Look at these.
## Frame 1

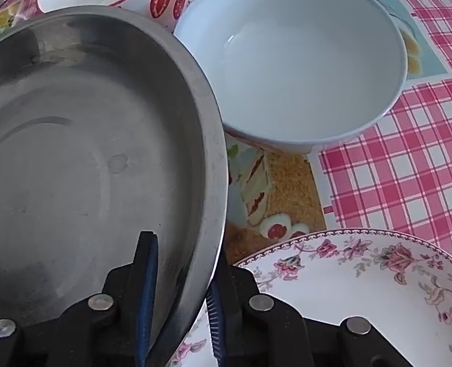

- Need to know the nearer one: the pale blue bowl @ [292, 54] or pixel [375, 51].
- Pixel [375, 51].
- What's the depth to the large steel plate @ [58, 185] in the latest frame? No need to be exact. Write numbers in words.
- Fifteen centimetres.
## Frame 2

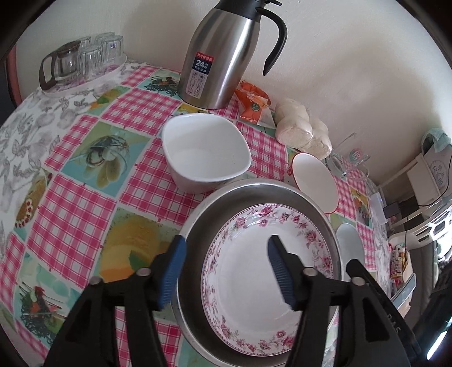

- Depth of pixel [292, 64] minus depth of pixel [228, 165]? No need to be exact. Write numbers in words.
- Nine centimetres.
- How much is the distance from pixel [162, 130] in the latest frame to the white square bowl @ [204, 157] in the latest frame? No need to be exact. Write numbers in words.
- Nine centimetres.
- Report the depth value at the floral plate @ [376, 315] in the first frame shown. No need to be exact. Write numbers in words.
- Fourteen centimetres.
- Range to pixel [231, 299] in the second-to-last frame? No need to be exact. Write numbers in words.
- Nine centimetres.
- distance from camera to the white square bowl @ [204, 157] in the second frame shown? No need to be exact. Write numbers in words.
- Twenty-seven centimetres.
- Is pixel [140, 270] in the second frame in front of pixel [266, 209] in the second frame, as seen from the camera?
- Yep.
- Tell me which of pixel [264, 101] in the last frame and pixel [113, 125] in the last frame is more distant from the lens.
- Pixel [264, 101] in the last frame.
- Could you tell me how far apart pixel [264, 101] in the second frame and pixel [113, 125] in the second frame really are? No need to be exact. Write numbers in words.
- Thirty-two centimetres.
